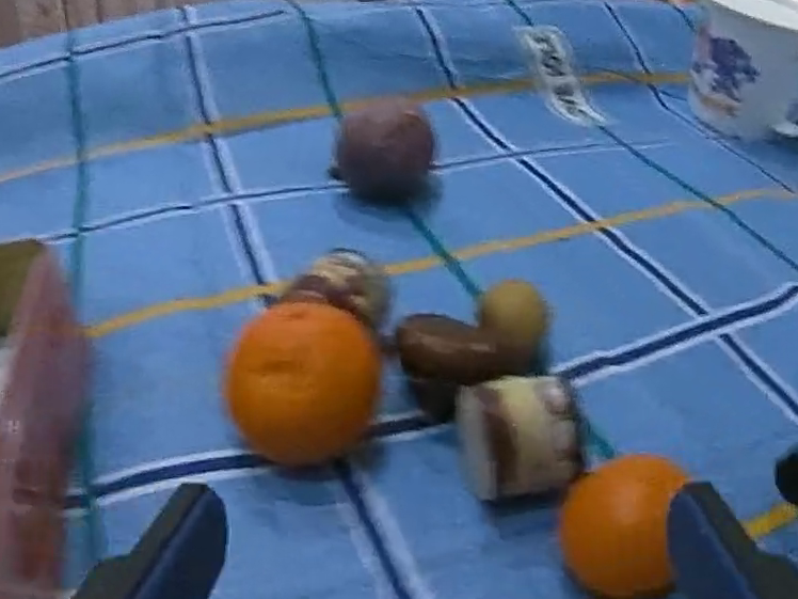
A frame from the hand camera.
What would you say the width of the purple round fruit at 386,150 is? Use centimeters. Format: JSON
Answer:
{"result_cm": 4.9}
Range to the pink tin box at 27,443? Use centimeters. Format: JSON
Answer:
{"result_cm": 14.8}
farther from camera: the label at 560,75 or the purple round fruit at 386,150? Format: JSON
Answer:
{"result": "label"}
